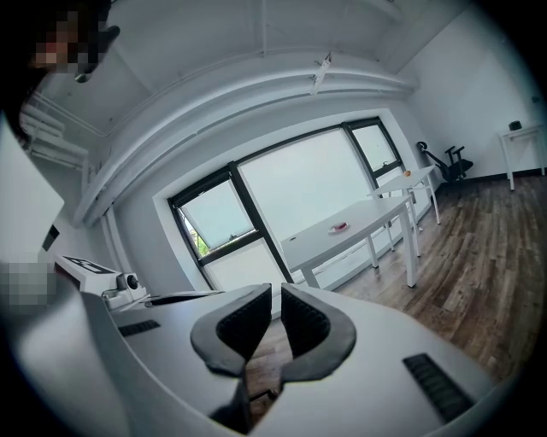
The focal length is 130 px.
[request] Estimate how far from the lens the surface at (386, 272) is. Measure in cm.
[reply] around 85.4 centimetres
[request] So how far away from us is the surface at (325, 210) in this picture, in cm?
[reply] around 108.4 centimetres
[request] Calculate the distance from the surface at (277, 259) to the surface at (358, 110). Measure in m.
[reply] around 1.579 metres
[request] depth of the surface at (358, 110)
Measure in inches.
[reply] around 34.4 inches
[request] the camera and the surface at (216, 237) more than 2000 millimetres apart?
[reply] no
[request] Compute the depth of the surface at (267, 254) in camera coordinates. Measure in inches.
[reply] around 41.9 inches
